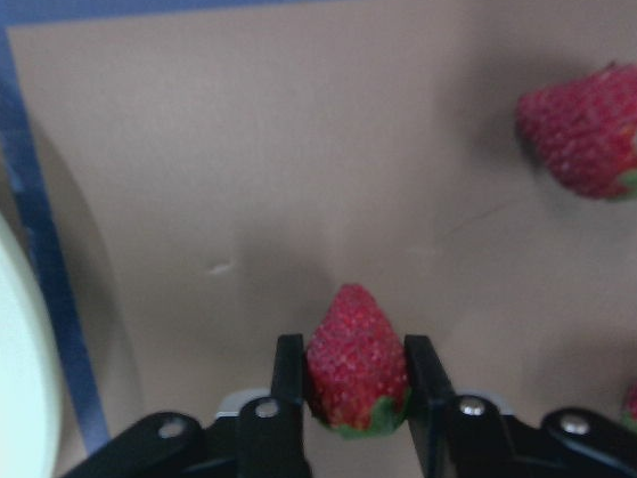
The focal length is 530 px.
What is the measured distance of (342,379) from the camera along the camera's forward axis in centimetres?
13.7

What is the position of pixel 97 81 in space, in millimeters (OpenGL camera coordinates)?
(-69, 49, -166)

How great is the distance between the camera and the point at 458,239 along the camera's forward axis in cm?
18.3

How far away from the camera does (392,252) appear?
186 mm

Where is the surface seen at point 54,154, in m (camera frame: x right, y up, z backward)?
(-0.085, 0.027, -0.171)

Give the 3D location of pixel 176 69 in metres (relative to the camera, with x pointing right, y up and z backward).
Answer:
(-0.045, 0.053, -0.168)

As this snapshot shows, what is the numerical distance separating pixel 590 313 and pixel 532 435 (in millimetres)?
96

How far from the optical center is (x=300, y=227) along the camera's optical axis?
18.3cm

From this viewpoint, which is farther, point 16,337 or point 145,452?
point 16,337

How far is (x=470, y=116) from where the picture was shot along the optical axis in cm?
17.2

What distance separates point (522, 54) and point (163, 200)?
12.4 cm

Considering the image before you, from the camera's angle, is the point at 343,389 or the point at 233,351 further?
the point at 233,351

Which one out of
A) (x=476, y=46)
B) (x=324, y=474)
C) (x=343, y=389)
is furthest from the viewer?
(x=324, y=474)

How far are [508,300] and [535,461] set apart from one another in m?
0.09

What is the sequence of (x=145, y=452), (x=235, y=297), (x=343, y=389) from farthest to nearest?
(x=235, y=297)
(x=343, y=389)
(x=145, y=452)

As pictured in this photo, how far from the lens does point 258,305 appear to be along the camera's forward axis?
0.19m

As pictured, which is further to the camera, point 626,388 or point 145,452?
point 626,388

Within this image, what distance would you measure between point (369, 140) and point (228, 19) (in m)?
0.06

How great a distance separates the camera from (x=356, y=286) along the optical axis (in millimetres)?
160

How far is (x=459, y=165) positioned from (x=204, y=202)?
0.09 metres

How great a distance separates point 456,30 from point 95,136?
0.388ft

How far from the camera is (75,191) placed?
175 millimetres

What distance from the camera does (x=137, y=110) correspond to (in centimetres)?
17.0
